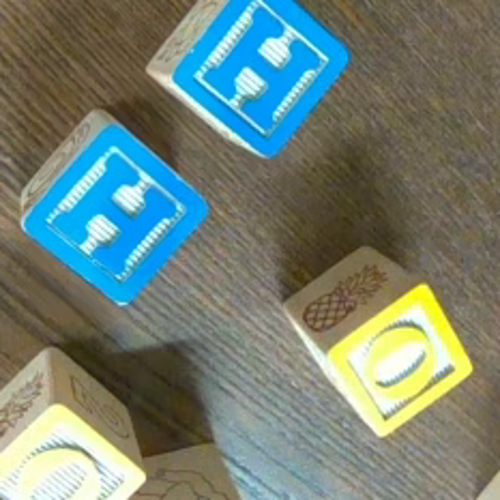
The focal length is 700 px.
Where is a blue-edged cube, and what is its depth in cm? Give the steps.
Location: (250, 61)
Edges: (203, 119), (297, 4)
Size in pixels = sqrt((297 - 203)^2 + (119 - 4)^2) = 149 px
Real size ≈ 3.2 cm
Distance from the camera = focal length * real size / size in pixels = 700 * 3.2 / 149 = 15.0 cm
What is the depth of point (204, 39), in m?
0.15
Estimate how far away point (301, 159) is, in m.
0.19
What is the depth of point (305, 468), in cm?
20.7
